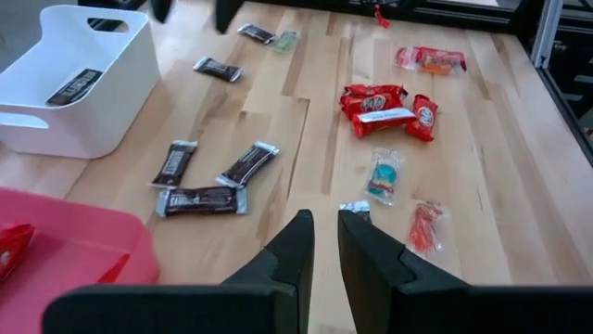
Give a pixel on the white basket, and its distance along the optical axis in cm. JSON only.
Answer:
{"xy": [65, 85], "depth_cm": 39.4}

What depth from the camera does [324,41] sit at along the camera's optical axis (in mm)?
521

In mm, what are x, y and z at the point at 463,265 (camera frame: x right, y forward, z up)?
(156, 283, -91)

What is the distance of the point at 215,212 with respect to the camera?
0.984 ft

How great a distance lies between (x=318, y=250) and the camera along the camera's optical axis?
0.937ft

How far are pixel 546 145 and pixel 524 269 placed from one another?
199mm

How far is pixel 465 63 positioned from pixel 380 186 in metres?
0.31

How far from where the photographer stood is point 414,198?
32.7 centimetres

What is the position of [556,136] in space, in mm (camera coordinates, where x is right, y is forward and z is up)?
(346, 400, 44)

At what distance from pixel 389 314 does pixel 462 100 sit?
457 millimetres

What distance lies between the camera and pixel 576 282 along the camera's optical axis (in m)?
0.28

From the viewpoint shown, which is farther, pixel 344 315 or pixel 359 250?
pixel 344 315

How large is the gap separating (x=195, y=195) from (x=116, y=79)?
15.8 cm

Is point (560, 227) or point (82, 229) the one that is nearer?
point (82, 229)

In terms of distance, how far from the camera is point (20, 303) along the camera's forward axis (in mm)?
242

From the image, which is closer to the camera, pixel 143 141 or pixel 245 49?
pixel 143 141

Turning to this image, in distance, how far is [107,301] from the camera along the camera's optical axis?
0.115 ft

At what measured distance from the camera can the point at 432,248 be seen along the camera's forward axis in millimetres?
291
